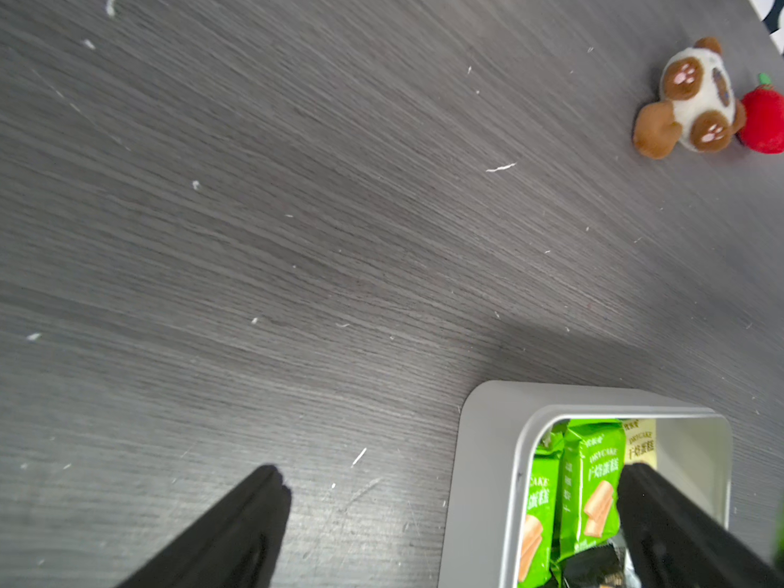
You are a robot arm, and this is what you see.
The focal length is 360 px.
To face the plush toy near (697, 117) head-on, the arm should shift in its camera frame up.
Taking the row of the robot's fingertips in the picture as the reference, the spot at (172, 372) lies above it.
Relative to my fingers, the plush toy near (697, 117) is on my right.
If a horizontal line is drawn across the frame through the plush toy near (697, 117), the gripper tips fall below it.
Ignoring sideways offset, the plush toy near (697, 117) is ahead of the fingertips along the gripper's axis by 0.244 m.
